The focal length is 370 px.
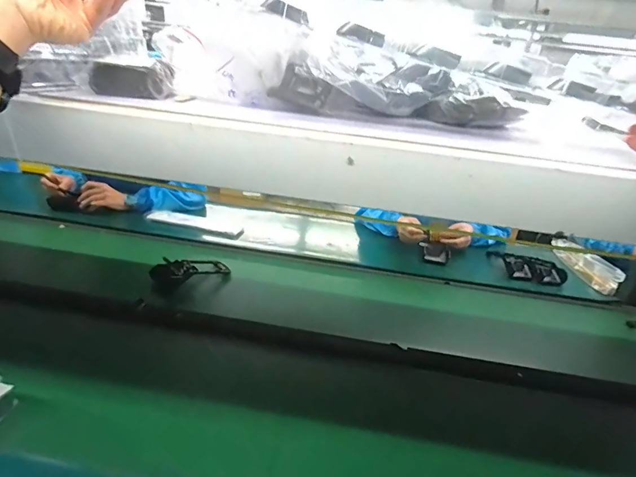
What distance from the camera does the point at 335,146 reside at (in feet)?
0.906

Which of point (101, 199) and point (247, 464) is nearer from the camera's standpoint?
point (247, 464)

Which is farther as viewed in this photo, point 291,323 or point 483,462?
point 291,323

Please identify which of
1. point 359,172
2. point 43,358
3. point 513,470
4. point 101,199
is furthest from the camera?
point 101,199

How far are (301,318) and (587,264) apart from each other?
3.015 feet

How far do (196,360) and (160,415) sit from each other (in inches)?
7.25

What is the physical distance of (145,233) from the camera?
115.2 centimetres

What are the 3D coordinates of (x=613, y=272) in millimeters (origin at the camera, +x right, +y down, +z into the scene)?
(845, 98, 1073)

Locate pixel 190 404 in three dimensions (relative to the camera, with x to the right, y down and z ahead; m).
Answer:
(-0.216, 0.281, 0.635)

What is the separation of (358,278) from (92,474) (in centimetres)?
67.5

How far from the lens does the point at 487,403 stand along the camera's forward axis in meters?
0.708

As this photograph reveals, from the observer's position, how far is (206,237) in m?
1.157

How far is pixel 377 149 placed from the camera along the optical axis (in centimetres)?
27.4

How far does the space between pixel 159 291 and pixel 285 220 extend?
591mm

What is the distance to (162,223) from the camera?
1190mm

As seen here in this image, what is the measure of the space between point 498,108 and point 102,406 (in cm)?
68.1

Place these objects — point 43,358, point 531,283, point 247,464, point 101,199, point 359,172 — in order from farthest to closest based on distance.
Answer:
1. point 101,199
2. point 531,283
3. point 43,358
4. point 247,464
5. point 359,172

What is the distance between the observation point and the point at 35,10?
25.8cm

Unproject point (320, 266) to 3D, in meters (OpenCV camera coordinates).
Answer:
(0.007, 0.077, 1.013)

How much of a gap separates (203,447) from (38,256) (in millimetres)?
774

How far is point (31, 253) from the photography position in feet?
3.315

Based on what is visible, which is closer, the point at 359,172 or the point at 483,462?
the point at 359,172

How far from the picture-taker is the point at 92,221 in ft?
3.854
